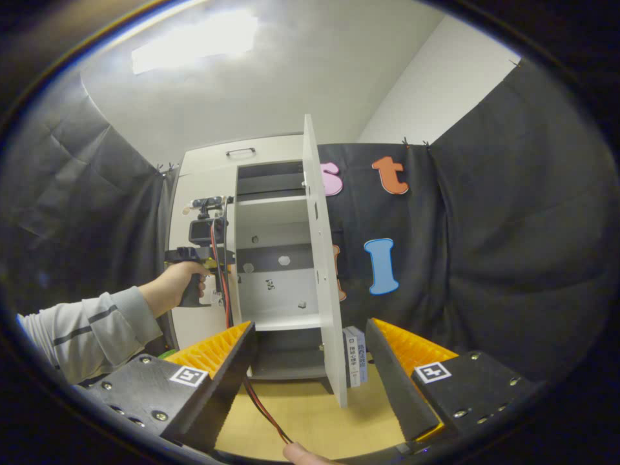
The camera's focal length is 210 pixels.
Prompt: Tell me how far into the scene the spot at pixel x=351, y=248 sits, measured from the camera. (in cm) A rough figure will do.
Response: roughly 102 cm

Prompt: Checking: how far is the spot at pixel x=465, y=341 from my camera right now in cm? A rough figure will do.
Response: roughly 72 cm

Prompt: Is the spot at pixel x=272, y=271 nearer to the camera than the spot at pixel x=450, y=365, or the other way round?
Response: the spot at pixel x=450, y=365

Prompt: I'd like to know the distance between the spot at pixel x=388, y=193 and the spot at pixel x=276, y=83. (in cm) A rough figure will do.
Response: roughly 180 cm

